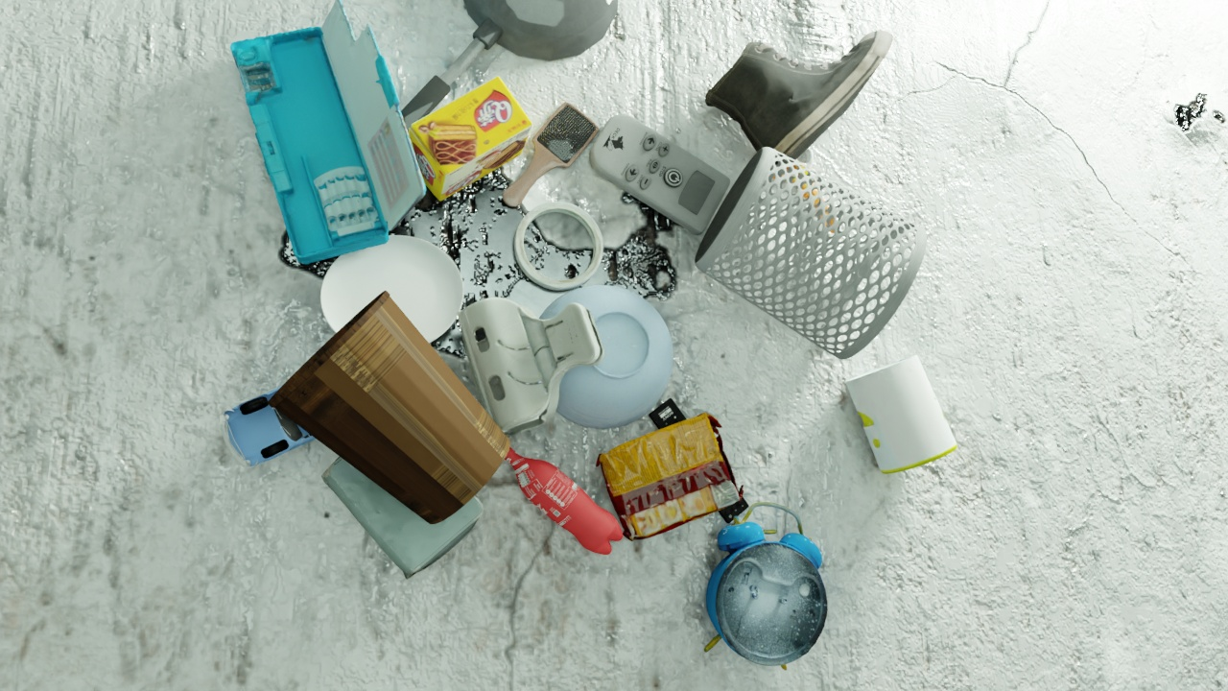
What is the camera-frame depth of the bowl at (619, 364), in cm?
87.8
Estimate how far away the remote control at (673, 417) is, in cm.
91.4
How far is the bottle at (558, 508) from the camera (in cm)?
85.7
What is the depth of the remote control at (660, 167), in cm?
95.4
